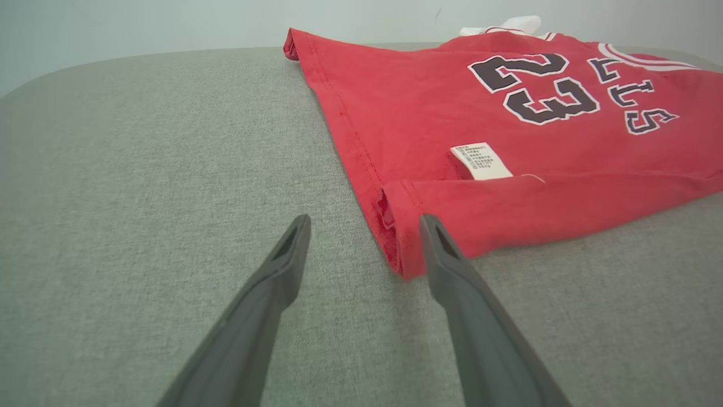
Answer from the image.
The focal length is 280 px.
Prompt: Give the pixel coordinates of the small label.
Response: (482, 161)

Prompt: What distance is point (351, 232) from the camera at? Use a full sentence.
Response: From the viewpoint of this photo, point (351, 232) is 5.8 inches away.

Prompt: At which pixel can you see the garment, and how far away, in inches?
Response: (406, 113), 8.2 inches

